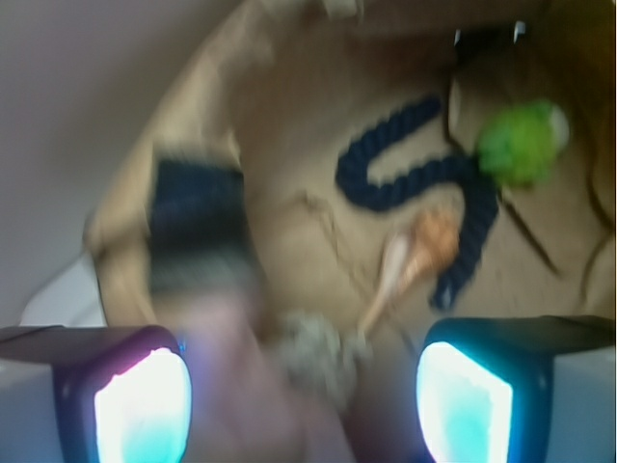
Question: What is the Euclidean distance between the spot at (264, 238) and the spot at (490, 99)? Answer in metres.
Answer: They're about 0.164 metres apart.

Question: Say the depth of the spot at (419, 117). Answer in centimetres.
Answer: I'd estimate 18.7 centimetres.

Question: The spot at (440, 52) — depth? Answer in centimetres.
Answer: Its depth is about 18.5 centimetres.

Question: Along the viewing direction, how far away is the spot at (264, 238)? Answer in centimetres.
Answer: 17.7 centimetres, roughly.

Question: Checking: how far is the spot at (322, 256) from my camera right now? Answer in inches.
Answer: Roughly 6.9 inches from the viewpoint.

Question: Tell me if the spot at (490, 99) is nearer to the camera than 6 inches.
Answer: no

